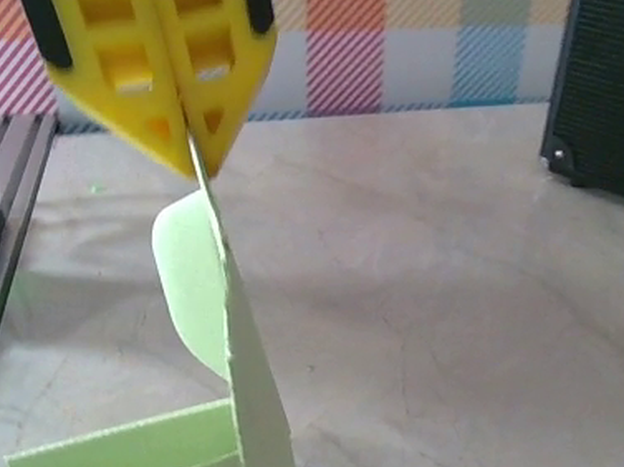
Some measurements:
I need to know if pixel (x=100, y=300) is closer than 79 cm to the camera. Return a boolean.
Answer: true
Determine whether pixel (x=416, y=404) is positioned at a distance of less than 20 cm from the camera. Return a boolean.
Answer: false
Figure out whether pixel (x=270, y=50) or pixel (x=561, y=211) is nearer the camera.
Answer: pixel (x=270, y=50)
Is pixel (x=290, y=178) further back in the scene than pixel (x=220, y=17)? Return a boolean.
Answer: true
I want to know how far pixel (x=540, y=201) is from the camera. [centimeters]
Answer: ~53.5 cm
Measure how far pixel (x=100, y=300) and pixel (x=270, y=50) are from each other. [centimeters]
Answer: ~31.0 cm
